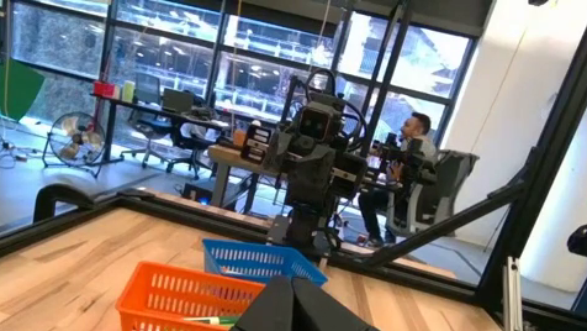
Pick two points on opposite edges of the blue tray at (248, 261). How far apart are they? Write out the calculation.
Real span ≈ 16.0 cm
Opposite edges: (204, 257), (317, 270)
Span in the image = √((317 - 204)² + (270 - 257)²) = 114 px
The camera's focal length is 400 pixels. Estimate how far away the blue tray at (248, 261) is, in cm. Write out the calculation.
Depth = focal length × real span / span in the image = 400 × 16.0 / 114 = 56.1 cm
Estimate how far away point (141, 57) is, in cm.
401.8
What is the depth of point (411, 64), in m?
3.701
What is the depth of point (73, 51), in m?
4.130
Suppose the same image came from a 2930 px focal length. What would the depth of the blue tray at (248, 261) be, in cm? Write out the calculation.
Depth = focal length × real span / span in the image = 2930 × 16.0 / 114 = 411.2 cm
